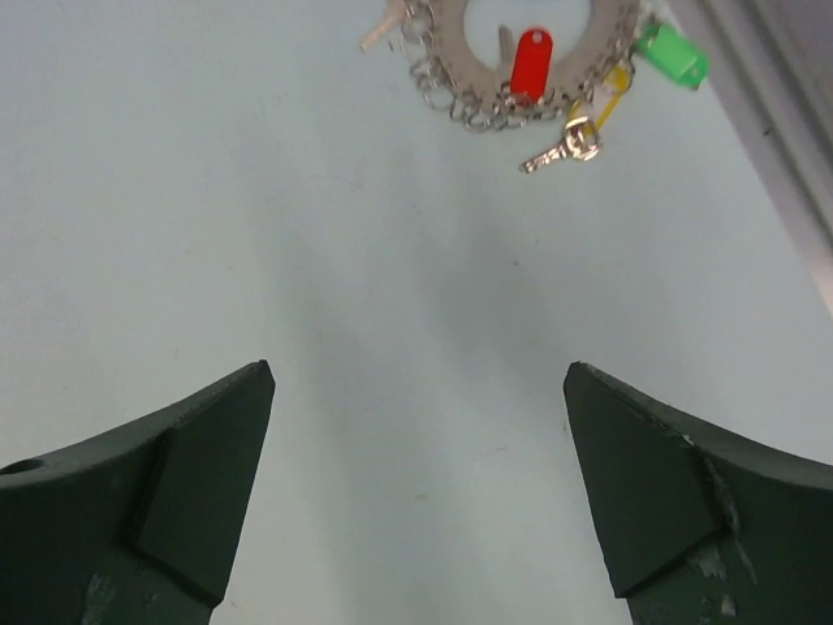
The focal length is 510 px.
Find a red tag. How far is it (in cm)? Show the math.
Position in the image: (530, 72)
Opposite edges: (526, 94), (539, 27)
Apparent span = √((539 - 526)² + (94 - 27)²) = 68 px
Real span ≈ 4.6 cm
Depth = focal length · real span / apparent span = 510 · 4.6 / 68 = 34.5 cm
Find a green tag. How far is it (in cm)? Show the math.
Position in the image: (664, 46)
Opposite edges: (644, 32), (705, 79)
Apparent span = √((705 - 644)² + (79 - 32)²) = 77 px
Real span ≈ 5.0 cm
Depth = focal length · real span / apparent span = 510 · 5.0 / 77 = 33.1 cm
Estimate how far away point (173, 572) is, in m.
0.091
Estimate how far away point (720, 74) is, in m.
0.322
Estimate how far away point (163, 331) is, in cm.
39.7
